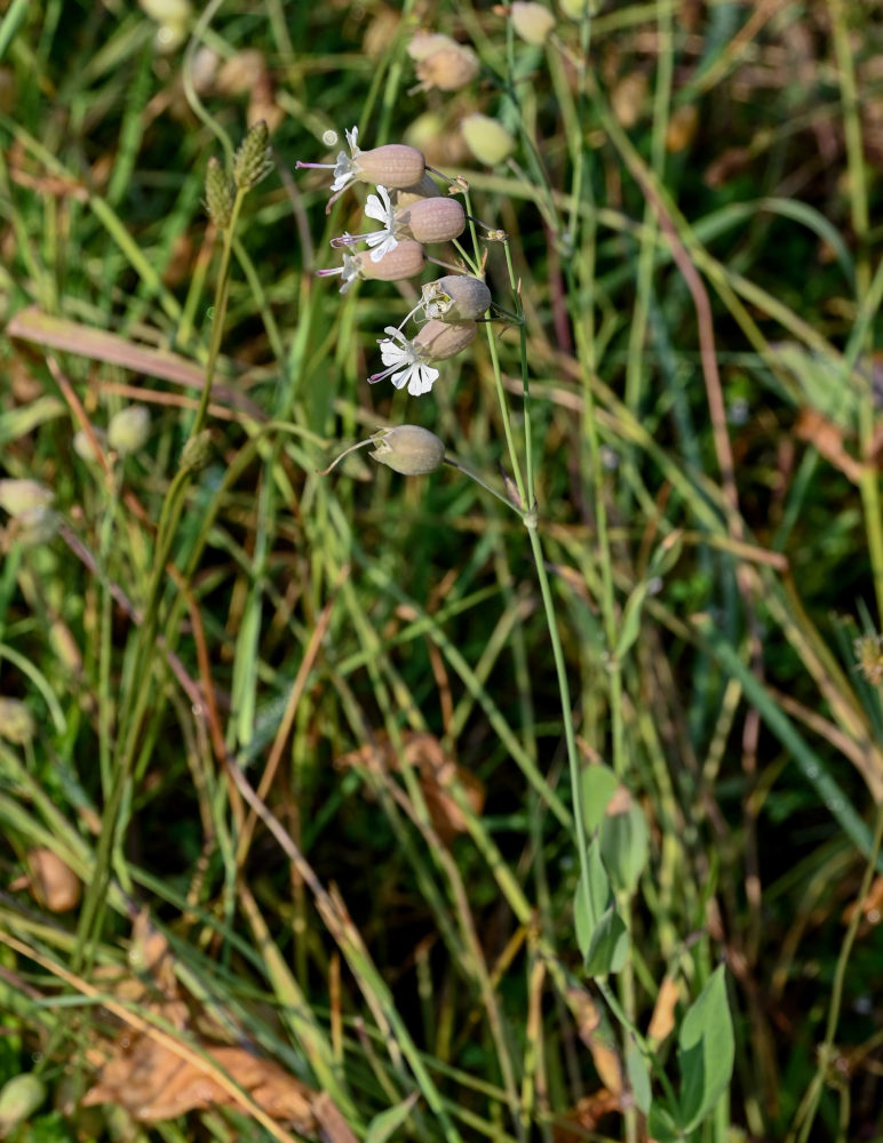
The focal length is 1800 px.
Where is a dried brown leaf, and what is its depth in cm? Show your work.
Position in the image: (195, 1082)
Opposite edges: (98, 1071), (316, 1096)
Size in pixels = sqrt((316 - 98)^2 + (1096 - 1071)^2) = 219 px
True size ≈ 5.4 cm
Distance = focal length * true size / size in pixels = 1800 * 5.4 / 219 = 44.4 cm
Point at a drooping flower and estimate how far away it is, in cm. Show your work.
Position in the image: (374, 165)
Opposite edges: (297, 165), (426, 164)
Size in pixels = sqrt((426 - 297)^2 + (165 - 164)^2) = 129 px
True size ≈ 2.6 cm
Distance = focal length * true size / size in pixels = 1800 * 2.6 / 129 = 36.3 cm
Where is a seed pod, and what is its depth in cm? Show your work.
Position in the image: (408, 449)
Opposite edges: (371, 438), (444, 456)
Size in pixels = sqrt((444 - 371)^2 + (456 - 438)^2) = 75 px
True size ≈ 1.5 cm
Distance = focal length * true size / size in pixels = 1800 * 1.5 / 75 = 36.0 cm
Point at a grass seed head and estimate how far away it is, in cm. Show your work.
Position in the image: (219, 194)
Opposite edges: (213, 156), (223, 229)
Size in pixels = sqrt((223 - 213)^2 + (229 - 156)^2) = 74 px
True size ≈ 1.5 cm
Distance = focal length * true size / size in pixels = 1800 * 1.5 / 74 = 36.5 cm
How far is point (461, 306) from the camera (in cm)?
34.8
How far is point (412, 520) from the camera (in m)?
0.573
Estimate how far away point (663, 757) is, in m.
0.531
